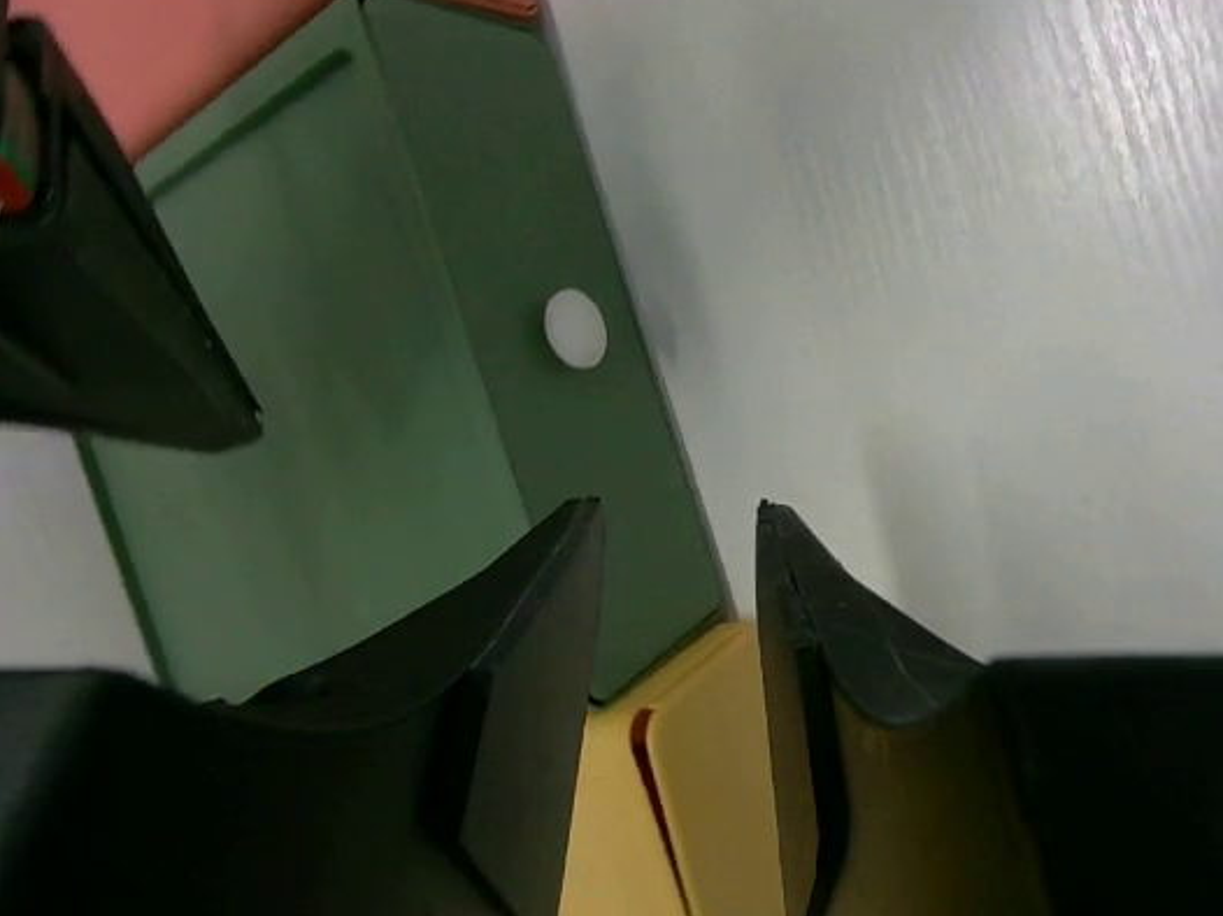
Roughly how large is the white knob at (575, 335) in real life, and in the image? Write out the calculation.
True span ≈ 2.2 cm
Edges: (575, 289), (575, 368)
Span in pixels = 368 - 289 = 79 px
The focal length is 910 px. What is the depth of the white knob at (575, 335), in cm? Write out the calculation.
Depth = focal length · true span / span in pixels = 910 · 2.2 / 79 = 25.3 cm
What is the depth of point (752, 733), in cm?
25.3
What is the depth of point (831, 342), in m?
0.253
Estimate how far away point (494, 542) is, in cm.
23.2
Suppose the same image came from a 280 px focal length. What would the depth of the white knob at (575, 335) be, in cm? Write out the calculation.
Depth = focal length · true span / span in pixels = 280 · 2.2 / 79 = 7.8 cm
